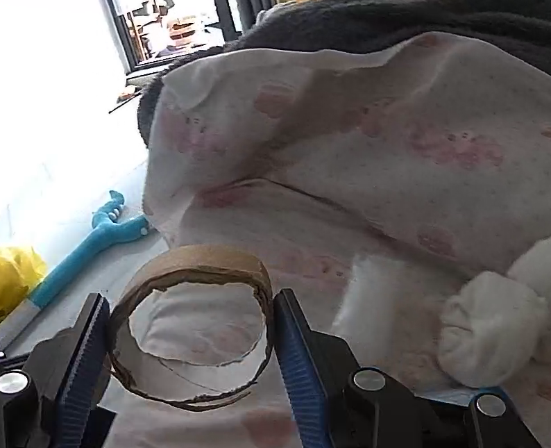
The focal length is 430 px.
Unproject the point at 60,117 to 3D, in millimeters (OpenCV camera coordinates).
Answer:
(-883, -442, 1571)

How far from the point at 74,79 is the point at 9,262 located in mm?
1118

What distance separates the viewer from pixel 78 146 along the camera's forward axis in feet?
5.55

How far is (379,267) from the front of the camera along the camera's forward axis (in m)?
0.25

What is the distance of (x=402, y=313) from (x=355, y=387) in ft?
0.64

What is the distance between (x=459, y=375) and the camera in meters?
0.21

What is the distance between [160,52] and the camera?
2.56 metres

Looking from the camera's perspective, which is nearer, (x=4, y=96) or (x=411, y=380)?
(x=411, y=380)

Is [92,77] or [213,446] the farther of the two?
[92,77]

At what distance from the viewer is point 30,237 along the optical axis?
1213 millimetres

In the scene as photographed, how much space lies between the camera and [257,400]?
0.743 feet

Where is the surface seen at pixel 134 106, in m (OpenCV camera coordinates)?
(-0.684, -0.580, 1.968)

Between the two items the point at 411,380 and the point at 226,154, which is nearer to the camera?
the point at 411,380

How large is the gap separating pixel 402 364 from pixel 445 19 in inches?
10.82

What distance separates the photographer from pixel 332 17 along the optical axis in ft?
1.07

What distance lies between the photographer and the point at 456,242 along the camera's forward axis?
274 millimetres

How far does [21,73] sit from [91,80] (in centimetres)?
56.3

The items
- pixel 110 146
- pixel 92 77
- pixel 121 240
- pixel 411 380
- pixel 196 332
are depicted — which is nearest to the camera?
pixel 411 380

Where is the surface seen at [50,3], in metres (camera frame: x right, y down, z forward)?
(-0.946, -0.960, 1.483)

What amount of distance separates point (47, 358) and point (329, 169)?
28.3 cm

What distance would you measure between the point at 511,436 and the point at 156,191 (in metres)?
0.39

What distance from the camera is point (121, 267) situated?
103.9 centimetres

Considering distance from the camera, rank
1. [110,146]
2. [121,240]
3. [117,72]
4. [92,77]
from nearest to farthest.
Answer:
[121,240]
[110,146]
[92,77]
[117,72]
